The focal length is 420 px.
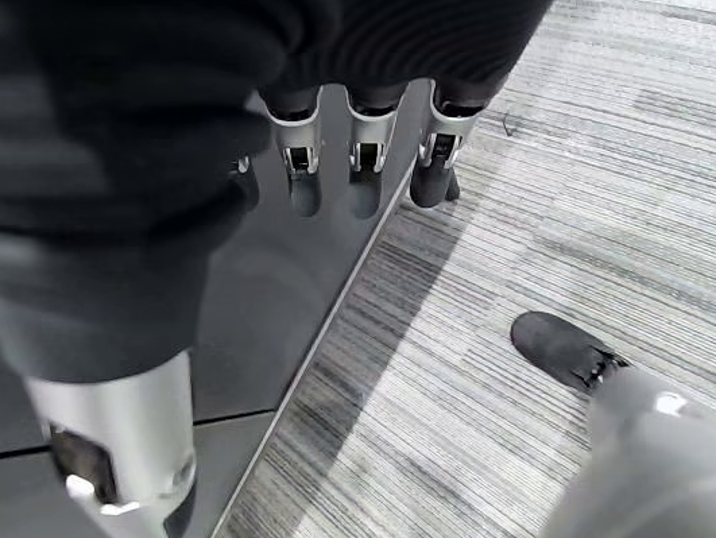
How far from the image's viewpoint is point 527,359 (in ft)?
1.858

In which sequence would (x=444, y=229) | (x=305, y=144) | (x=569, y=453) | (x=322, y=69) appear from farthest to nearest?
1. (x=444, y=229)
2. (x=569, y=453)
3. (x=305, y=144)
4. (x=322, y=69)

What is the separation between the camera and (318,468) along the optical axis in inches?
25.22

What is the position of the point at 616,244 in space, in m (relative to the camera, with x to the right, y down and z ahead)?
(0.325, -0.028, 0.570)

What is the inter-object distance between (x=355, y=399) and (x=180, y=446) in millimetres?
595

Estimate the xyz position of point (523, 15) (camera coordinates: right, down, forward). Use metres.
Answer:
(0.029, -0.045, 0.083)

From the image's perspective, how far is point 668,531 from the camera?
18.4 centimetres

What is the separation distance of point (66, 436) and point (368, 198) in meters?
0.142

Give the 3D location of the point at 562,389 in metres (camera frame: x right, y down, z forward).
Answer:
(0.259, 0.153, 0.549)

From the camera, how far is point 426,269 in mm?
656

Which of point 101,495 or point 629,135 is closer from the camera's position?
point 101,495

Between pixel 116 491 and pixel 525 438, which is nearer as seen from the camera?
pixel 116 491

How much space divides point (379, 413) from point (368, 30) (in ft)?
1.991

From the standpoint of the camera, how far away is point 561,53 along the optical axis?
66.4 centimetres

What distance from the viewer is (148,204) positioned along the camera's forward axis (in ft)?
0.194

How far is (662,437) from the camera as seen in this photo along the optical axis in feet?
0.892

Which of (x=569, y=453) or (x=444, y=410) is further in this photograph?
(x=444, y=410)

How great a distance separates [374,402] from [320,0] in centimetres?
61.8

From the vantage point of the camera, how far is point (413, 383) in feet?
2.033

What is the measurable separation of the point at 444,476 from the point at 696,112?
0.561m

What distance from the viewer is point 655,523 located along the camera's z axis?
0.191m

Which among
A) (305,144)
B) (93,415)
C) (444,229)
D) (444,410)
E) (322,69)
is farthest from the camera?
(444,229)

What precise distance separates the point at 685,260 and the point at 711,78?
234 mm
